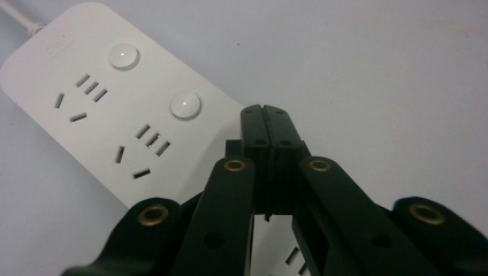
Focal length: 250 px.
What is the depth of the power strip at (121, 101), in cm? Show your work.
Real size ~ 6.6 cm
Edge pixels: (78, 159), (161, 49)
Size in pixels = sqrt((161 - 78)**2 + (159 - 49)**2) = 138 px
Depth = focal length * real size / size in pixels = 250 * 6.6 / 138 = 12.0 cm
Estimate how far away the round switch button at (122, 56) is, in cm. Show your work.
Real size ~ 1.5 cm
Edge pixels: (108, 56), (138, 56)
Size in pixels = 138 - 108 = 30 px
Depth = focal length * real size / size in pixels = 250 * 1.5 / 30 = 12.5 cm
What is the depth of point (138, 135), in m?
0.115
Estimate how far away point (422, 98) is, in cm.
15.6
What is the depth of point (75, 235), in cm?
13.1
